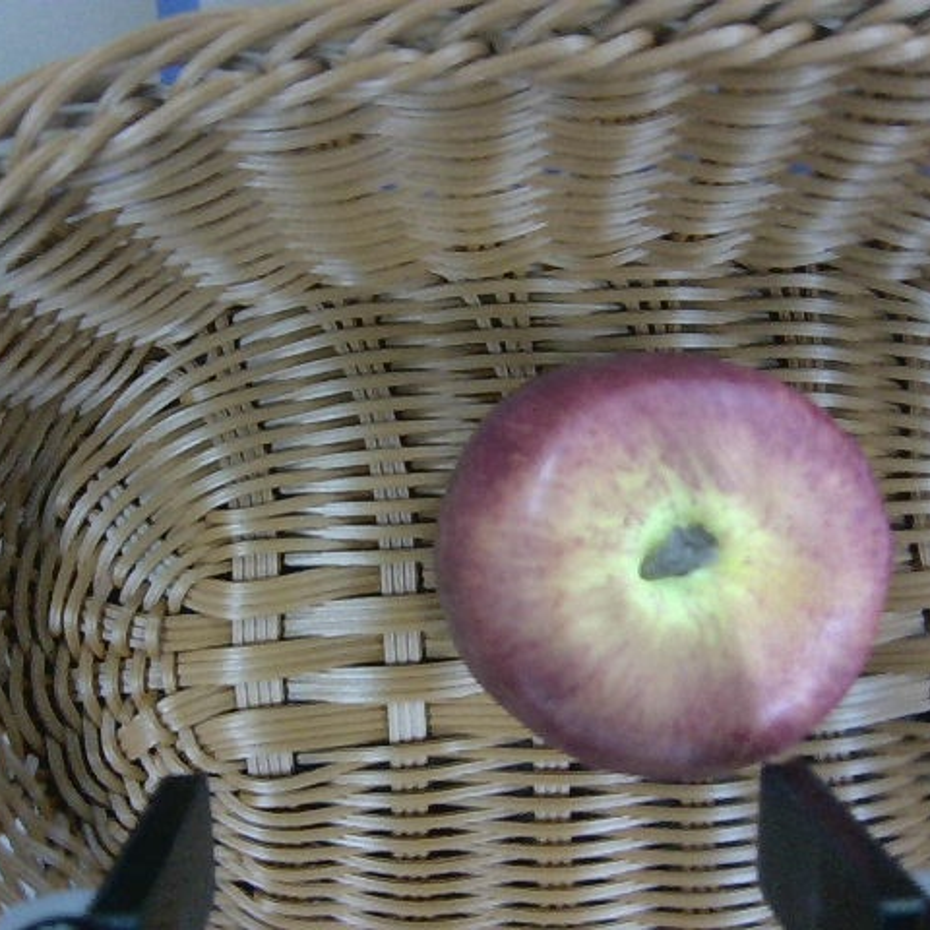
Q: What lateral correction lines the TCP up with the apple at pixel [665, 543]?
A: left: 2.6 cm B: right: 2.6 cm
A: B
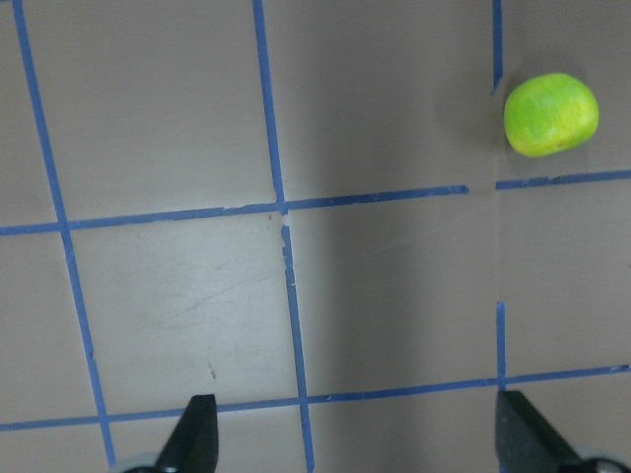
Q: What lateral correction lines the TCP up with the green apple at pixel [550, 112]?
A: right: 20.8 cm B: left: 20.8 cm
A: A
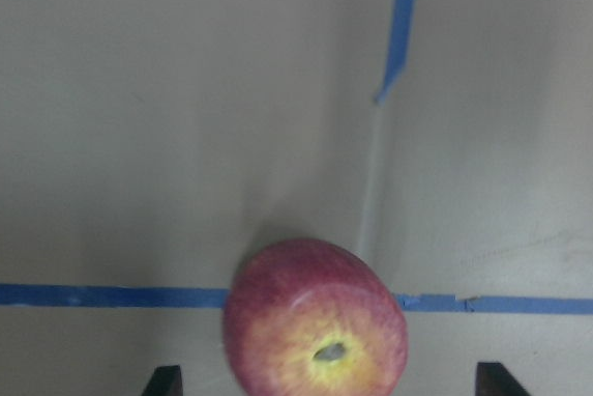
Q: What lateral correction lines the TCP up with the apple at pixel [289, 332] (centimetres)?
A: left: 1.2 cm
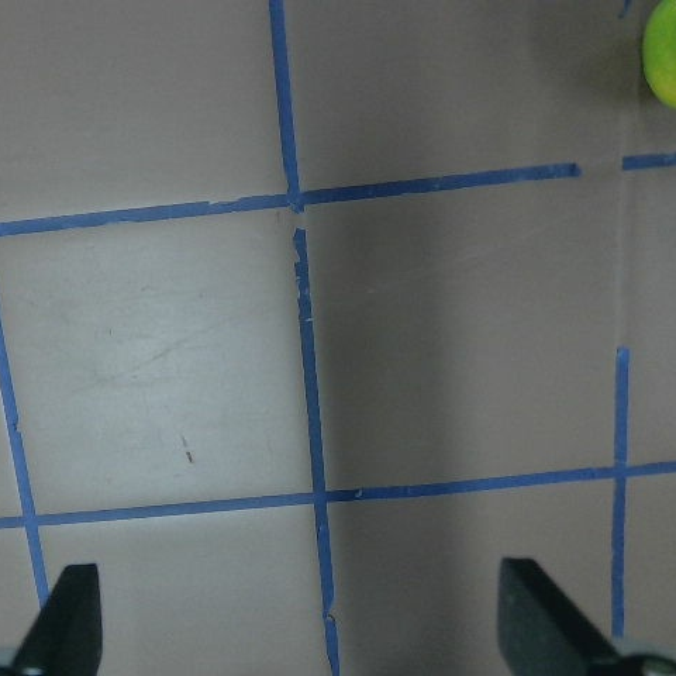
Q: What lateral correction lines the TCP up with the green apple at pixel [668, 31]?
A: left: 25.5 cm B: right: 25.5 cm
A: B
